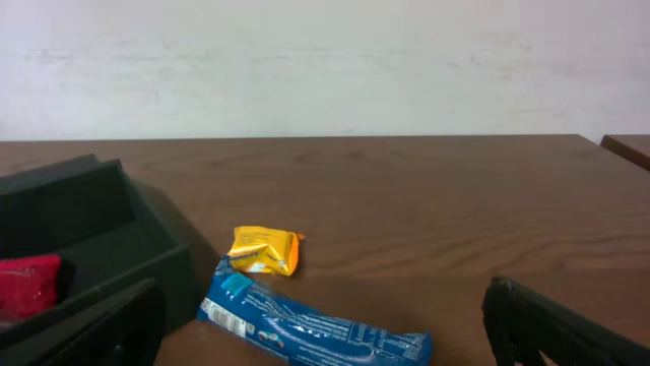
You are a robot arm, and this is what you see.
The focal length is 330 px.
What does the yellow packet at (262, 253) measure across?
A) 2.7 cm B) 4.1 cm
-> B
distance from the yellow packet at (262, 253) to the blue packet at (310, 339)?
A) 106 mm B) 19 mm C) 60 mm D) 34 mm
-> A
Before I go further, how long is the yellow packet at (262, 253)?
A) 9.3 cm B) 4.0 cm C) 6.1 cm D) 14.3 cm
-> C
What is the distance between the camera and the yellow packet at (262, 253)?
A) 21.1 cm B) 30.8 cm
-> B
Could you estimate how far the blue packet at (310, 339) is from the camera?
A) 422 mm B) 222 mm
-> B
